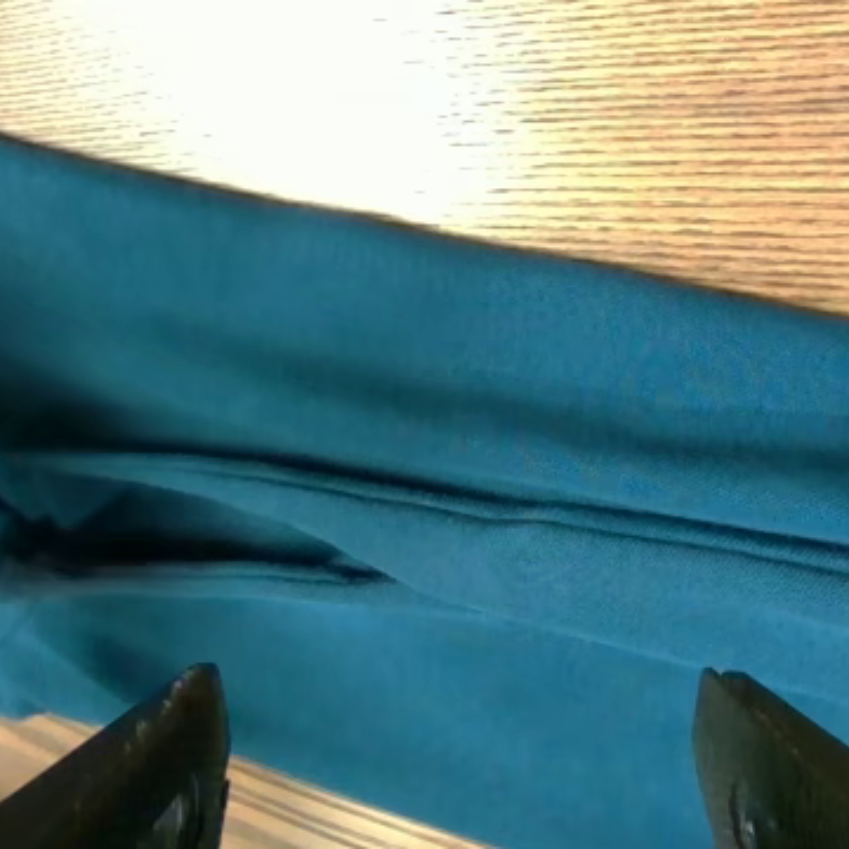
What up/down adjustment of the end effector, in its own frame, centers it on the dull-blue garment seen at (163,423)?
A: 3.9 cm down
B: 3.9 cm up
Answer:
A
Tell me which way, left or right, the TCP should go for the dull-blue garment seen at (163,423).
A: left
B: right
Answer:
A
